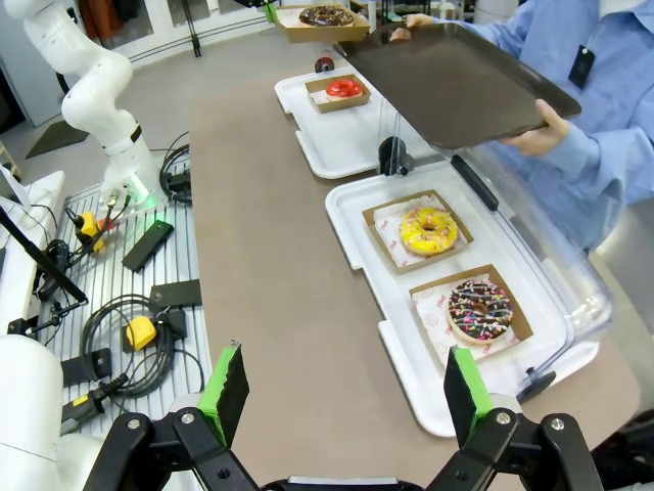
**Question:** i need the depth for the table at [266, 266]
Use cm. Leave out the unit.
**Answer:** 60.0

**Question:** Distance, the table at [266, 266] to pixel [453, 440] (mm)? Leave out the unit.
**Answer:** 387

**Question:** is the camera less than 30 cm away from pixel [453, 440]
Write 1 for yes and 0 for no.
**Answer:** 0

